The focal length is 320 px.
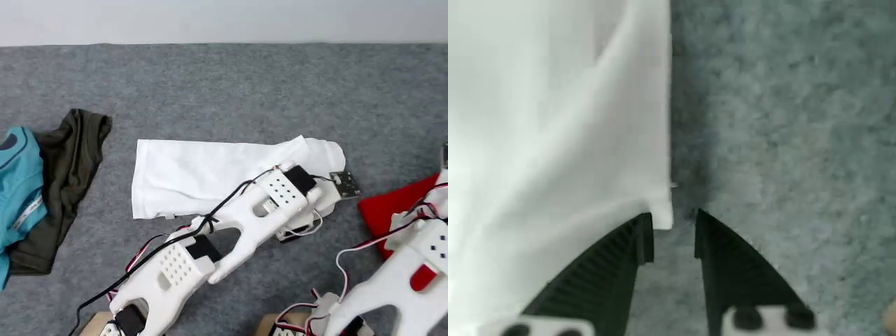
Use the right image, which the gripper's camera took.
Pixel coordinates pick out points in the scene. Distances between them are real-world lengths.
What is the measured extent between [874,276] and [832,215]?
4.1 cm

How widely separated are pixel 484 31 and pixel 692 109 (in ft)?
0.23

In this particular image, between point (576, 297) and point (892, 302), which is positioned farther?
point (892, 302)

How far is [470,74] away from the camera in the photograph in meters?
0.10

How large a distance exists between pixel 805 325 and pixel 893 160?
0.241 ft

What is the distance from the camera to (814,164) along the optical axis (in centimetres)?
11.7

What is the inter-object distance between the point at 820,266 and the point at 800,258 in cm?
1.1

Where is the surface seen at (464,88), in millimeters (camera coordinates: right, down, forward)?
(-68, -26, 104)

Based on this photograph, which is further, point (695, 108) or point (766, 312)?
point (695, 108)

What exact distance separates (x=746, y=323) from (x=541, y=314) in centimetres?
5.8

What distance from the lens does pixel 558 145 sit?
11.4cm

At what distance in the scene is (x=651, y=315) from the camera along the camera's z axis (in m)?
0.15

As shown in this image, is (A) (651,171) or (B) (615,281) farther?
(A) (651,171)

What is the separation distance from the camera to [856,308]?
14.9cm

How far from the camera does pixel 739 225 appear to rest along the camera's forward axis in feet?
0.42

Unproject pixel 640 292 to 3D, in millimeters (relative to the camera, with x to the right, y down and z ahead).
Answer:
(-14, 56, 144)

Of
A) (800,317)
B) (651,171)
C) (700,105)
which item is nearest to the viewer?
(800,317)

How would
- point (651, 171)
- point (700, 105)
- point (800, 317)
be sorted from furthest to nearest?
point (651, 171), point (700, 105), point (800, 317)

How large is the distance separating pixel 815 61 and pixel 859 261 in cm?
9.0

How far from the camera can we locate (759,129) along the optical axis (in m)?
0.11

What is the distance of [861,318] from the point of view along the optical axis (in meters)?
0.15

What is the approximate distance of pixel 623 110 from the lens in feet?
0.40

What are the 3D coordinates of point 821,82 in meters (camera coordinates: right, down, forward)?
(0.049, -0.028, 0.105)
